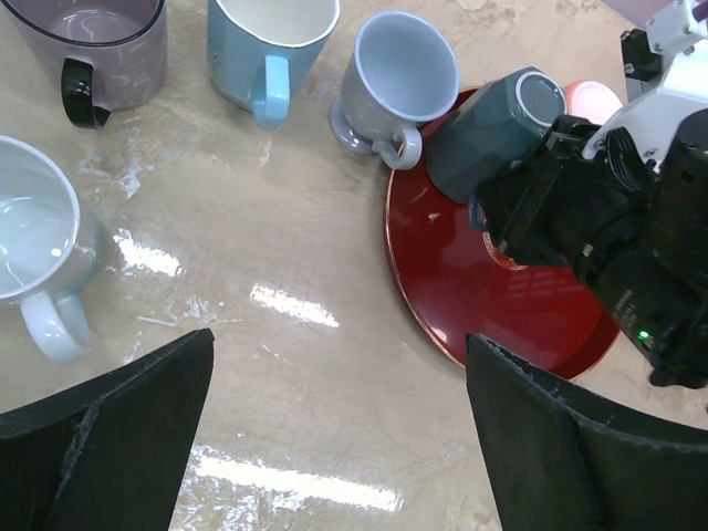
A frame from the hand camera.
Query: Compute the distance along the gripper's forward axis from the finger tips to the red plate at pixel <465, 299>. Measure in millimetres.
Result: 170 millimetres.
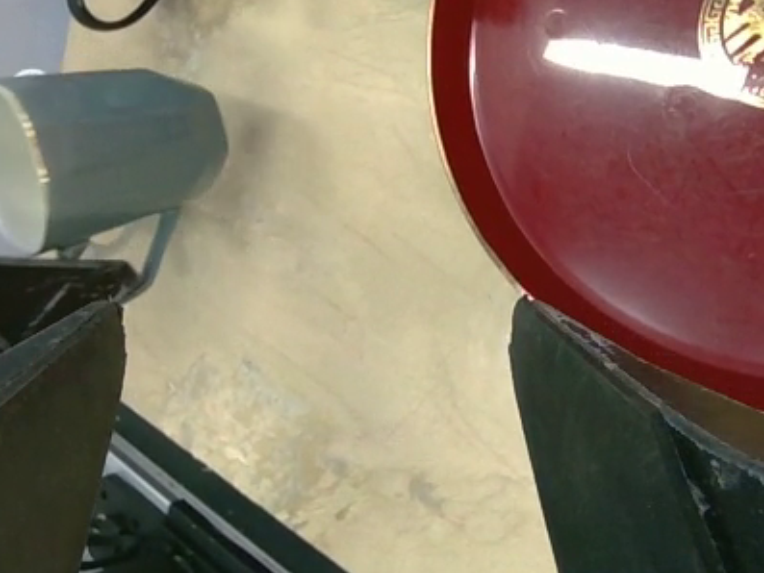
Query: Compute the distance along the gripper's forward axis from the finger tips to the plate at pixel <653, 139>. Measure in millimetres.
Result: 153 millimetres.
